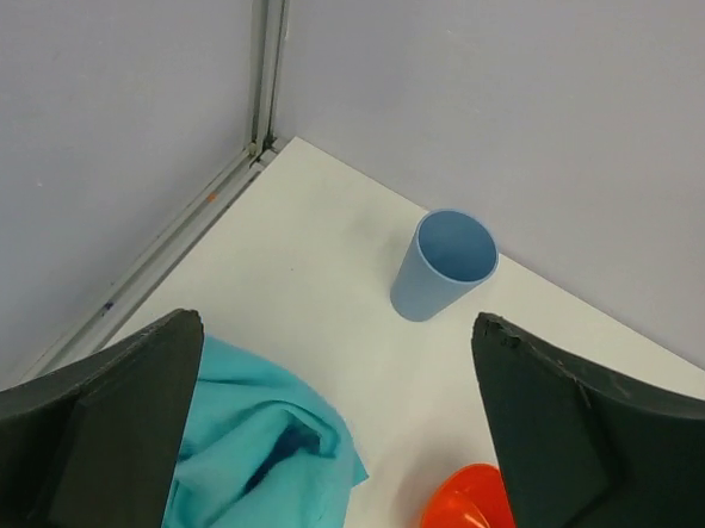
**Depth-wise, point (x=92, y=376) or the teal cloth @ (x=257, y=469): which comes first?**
Point (x=92, y=376).

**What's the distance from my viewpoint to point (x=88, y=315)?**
492 mm.

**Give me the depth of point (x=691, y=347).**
603 mm.

